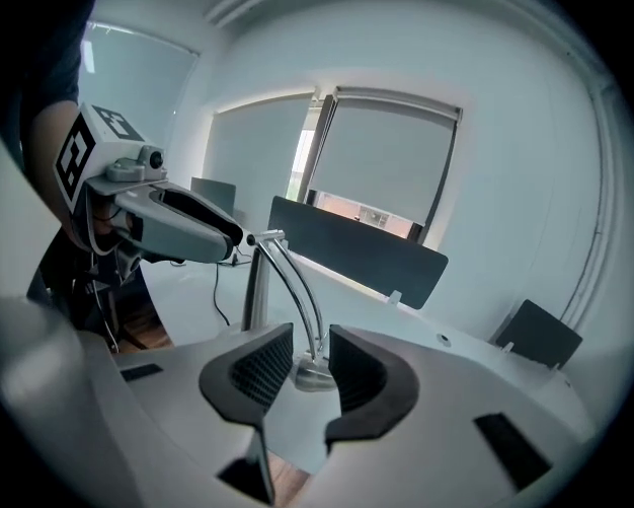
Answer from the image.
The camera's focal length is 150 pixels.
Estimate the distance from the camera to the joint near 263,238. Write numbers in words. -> Six inches.
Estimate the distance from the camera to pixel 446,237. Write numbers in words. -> Twenty inches.
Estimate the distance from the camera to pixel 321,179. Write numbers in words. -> Thirty-five inches.
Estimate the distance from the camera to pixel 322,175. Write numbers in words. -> Thirty-five inches.
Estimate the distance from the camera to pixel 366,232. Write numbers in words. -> Twenty-three inches.
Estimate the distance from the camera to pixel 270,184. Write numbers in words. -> Thirty-nine inches.
